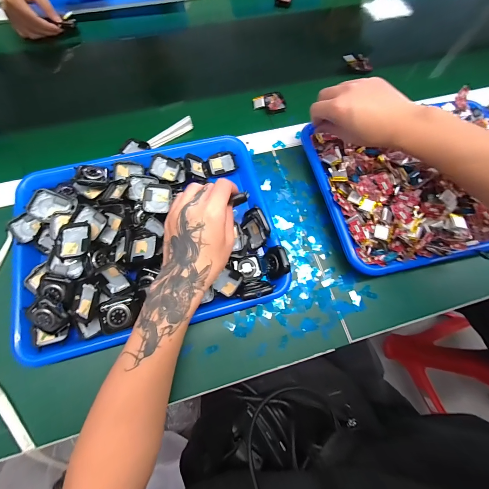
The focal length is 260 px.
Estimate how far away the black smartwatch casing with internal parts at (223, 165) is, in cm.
40.8
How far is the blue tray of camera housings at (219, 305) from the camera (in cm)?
34.1
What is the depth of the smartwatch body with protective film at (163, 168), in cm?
37.5
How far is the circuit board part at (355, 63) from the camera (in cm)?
51.1
